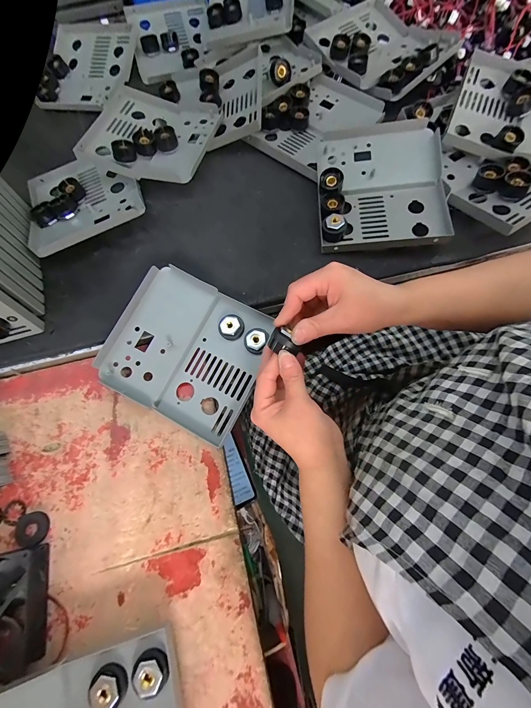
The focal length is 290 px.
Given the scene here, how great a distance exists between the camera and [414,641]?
5.88 inches

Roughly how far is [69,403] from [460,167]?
602 millimetres

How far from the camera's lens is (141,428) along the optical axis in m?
0.338

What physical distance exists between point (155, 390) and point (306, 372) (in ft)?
0.795

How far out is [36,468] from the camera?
0.324 meters

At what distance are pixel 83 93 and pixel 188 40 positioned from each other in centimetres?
22.3

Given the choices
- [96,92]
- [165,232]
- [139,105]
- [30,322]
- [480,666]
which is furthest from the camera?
[96,92]

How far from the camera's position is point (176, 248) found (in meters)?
0.390

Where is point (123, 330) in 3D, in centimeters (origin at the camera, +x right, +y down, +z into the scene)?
(-16.9, -2.8, 34.9)

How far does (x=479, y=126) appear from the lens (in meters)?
0.416

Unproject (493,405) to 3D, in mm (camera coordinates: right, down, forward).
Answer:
(165, 37, 212)

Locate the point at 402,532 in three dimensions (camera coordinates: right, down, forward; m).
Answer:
(0.082, 0.108, 0.177)

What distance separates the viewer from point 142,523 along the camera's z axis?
0.999 ft

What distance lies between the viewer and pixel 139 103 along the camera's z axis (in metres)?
0.466

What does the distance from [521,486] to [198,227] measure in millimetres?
421

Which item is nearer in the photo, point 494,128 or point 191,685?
point 191,685

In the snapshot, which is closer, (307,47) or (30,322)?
(30,322)

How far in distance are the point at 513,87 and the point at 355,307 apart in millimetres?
450

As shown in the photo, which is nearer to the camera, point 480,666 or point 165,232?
point 480,666

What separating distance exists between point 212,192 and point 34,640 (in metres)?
0.540

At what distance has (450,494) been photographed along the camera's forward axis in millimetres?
179

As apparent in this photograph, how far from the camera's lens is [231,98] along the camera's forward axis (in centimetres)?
47.3

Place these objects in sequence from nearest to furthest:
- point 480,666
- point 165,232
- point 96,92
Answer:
1. point 480,666
2. point 165,232
3. point 96,92
